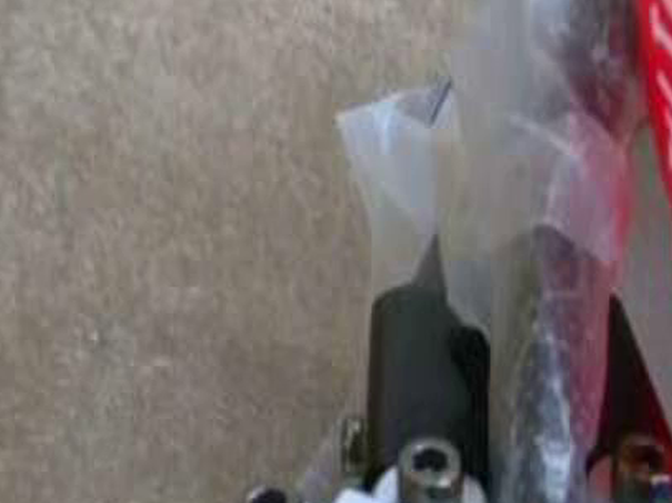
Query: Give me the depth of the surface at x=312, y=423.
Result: 399 millimeters
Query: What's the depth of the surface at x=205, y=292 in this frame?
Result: 420 millimeters
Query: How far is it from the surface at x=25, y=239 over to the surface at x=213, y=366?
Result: 109 millimeters
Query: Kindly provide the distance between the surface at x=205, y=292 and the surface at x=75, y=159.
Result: 92 millimeters
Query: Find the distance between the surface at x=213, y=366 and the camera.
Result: 406 millimeters
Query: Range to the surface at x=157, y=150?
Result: 450 millimeters
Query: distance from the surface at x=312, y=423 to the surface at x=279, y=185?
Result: 105 millimeters
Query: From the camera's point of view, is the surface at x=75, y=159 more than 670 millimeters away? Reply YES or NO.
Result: NO
